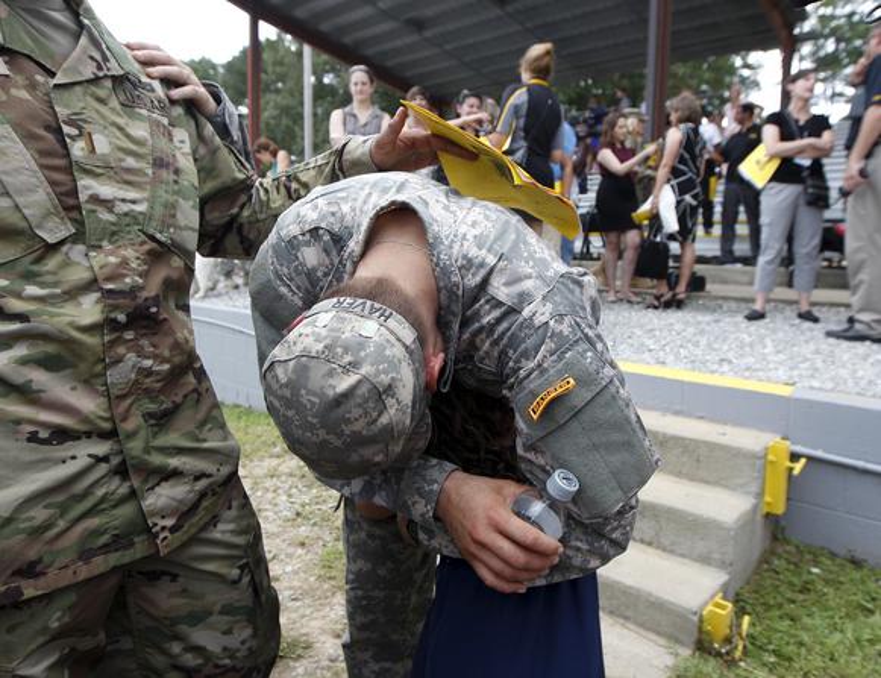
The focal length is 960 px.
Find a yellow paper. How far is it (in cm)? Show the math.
Pixel: (498, 176)
Edge pixels: (401, 102), (578, 231)
Size in pixels = √((578 - 401)² + (231 - 102)²) = 219 px
Physical size ≈ 33.2 cm
Distance from the camera = focal length · physical size / size in pixels = 960 · 33.2 / 219 = 145.5 cm
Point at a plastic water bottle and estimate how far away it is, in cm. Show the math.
Pixel: (548, 502)
Edge pixels: (529, 524), (573, 473)
Size in pixels = √((573 - 529)² + (524 - 473)²) = 67 px
Physical size ≈ 9.1 cm
Distance from the camera = focal length · physical size / size in pixels = 960 · 9.1 / 67 = 130.4 cm
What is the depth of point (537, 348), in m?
1.278
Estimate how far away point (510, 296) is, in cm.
130.0
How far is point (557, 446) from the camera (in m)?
1.292
